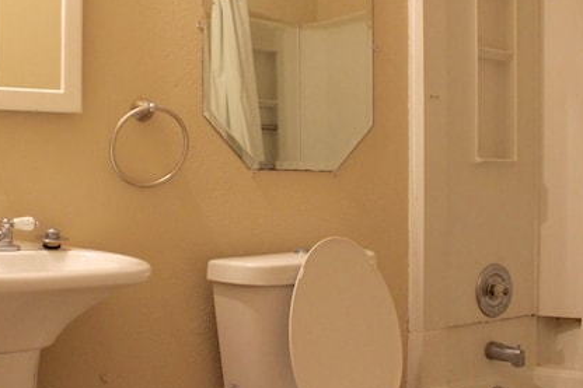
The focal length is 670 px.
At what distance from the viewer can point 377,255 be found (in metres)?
2.02

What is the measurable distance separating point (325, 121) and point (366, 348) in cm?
66

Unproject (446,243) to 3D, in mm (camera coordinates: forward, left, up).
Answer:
(2098, -483, -153)

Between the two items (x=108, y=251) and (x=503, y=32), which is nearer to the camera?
(x=108, y=251)

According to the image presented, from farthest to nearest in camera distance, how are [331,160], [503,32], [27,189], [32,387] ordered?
[503,32] > [331,160] > [27,189] > [32,387]

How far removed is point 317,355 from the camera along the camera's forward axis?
1.56 meters

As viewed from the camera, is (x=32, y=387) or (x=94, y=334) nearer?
(x=32, y=387)

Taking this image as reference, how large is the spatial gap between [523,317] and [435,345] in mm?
427

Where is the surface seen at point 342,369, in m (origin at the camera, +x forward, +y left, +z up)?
(1.60, -0.12, -0.42)

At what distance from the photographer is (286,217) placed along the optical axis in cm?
185

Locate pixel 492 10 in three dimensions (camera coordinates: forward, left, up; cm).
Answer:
(228, -68, 62)

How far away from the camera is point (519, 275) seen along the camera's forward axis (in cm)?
228

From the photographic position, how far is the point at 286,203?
185 centimetres

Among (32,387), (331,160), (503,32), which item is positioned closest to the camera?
(32,387)

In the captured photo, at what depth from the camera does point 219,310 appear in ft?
5.37

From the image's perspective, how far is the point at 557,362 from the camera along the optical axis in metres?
2.33

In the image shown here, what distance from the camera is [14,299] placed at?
3.42ft

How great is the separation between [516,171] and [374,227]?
1.96 feet

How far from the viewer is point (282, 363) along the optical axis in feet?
5.21

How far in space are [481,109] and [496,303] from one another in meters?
0.64

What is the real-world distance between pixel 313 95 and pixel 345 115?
0.12m

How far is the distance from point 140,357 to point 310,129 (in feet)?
2.54

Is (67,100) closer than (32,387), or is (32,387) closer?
(32,387)
